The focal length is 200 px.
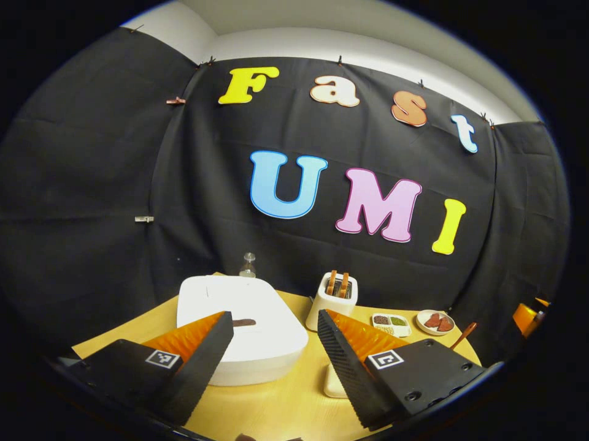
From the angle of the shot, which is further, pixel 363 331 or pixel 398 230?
pixel 398 230

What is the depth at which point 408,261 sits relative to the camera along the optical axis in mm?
727

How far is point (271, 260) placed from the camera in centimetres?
80.3

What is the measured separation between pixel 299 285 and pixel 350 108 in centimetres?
92.9

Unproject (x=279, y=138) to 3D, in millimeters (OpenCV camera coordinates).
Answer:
(-56, -399, 766)

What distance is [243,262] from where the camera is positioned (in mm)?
805

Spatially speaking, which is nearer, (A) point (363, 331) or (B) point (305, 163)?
(A) point (363, 331)

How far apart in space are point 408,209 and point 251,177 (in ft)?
2.24

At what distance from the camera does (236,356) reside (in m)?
0.20

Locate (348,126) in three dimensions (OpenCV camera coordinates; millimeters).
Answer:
(245, -461, 738)

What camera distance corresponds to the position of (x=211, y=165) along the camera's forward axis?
77.8 cm

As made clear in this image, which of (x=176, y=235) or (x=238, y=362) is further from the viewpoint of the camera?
(x=176, y=235)

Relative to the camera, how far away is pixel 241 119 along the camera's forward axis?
2.534 ft

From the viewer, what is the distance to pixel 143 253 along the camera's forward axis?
744 mm

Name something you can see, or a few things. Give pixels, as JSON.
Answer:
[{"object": "white rice cooker", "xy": [240, 334]}]

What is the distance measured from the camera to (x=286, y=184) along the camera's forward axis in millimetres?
777

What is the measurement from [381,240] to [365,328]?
2.321 feet

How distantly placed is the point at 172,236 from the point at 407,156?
1.16 meters
